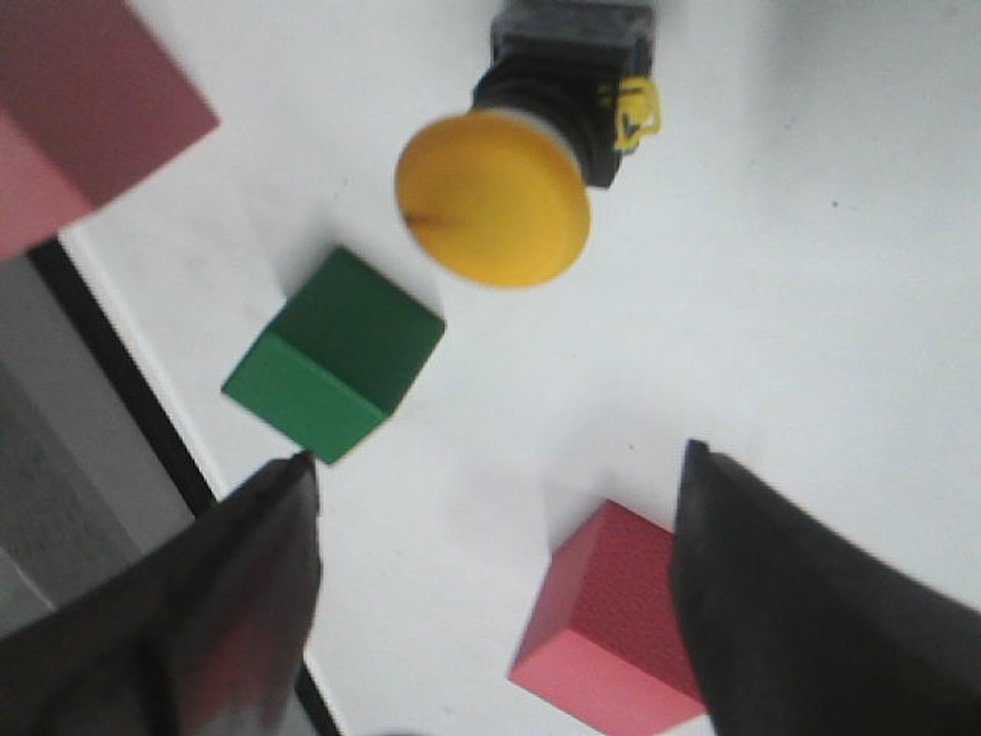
- the pink cube at (613, 621) depth value: 259 mm
- required jaw opening for the green cube at (334, 356): 46 mm
- depth at the green cube at (334, 356): 228 mm
